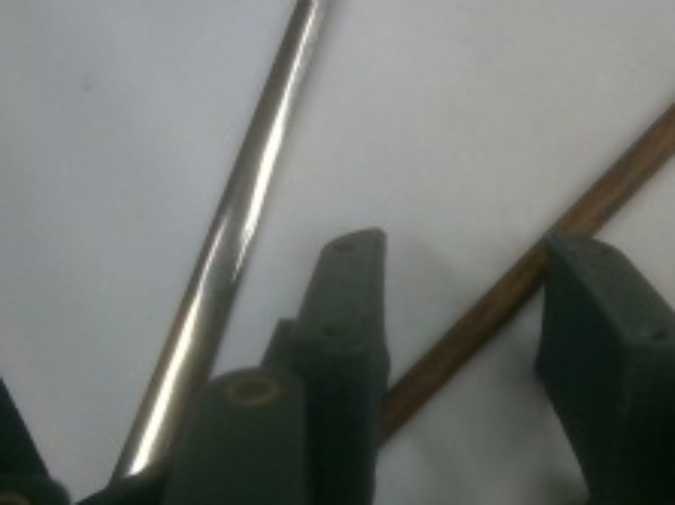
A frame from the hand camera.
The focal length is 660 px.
Tell me the distance between the spot at pixel column 267, row 297 and the brown chopstick near column 673, row 134. Report lengths in cm. Leave out the unit.
Answer: 7.7
Work out how far the spot at pixel column 494, row 406 is from the camera's viewpoint. Report lengths in cm. Leave out the unit.
Answer: 10.6
If you stretched a string from the spot at pixel column 46, row 455 straight to the spot at pixel column 482, row 143, how long would it be in cm? Leave out the unit.
Answer: 8.9
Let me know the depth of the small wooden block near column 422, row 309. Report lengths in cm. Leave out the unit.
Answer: no small wooden block visible
